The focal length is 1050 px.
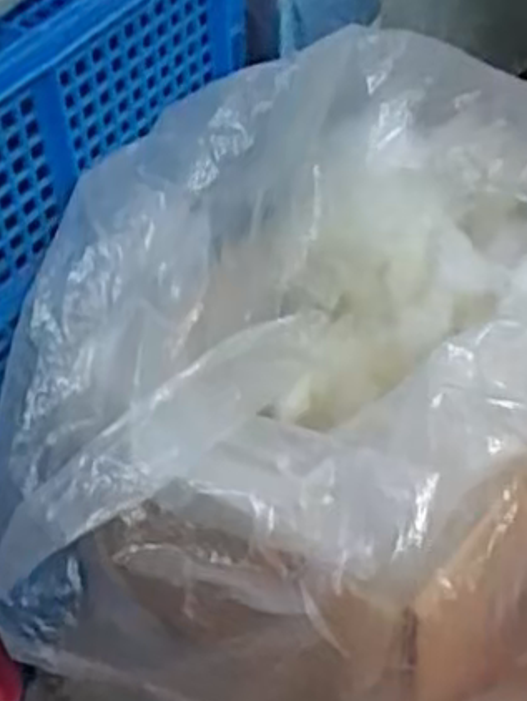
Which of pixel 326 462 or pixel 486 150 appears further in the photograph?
pixel 486 150

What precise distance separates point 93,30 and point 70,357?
0.20 m

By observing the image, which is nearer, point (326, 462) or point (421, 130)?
point (326, 462)

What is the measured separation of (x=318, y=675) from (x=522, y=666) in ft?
0.49

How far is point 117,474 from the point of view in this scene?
2.015ft

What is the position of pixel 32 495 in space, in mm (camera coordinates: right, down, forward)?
(-134, 84, 609)

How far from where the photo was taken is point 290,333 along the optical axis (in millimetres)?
708

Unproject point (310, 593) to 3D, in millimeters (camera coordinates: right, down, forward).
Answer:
(27, 142, 618)

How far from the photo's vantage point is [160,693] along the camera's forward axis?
707mm

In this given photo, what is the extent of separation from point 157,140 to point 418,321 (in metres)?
0.26

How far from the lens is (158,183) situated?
25.87 inches

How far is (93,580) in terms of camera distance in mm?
649

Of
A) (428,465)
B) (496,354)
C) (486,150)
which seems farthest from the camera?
(486,150)

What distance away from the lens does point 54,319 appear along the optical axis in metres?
0.62

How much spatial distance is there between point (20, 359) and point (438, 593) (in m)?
0.29

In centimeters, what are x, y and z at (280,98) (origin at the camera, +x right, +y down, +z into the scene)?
(1.2, -18.0, 73.7)

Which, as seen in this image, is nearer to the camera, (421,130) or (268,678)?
(268,678)

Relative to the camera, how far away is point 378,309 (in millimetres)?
820

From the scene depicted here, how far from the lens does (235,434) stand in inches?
27.09

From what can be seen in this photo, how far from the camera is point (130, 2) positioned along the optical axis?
2.170 feet

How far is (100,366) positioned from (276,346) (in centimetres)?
12.5

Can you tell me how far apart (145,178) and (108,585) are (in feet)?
0.83

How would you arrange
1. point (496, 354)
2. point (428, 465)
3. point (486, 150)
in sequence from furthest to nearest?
1. point (486, 150)
2. point (496, 354)
3. point (428, 465)
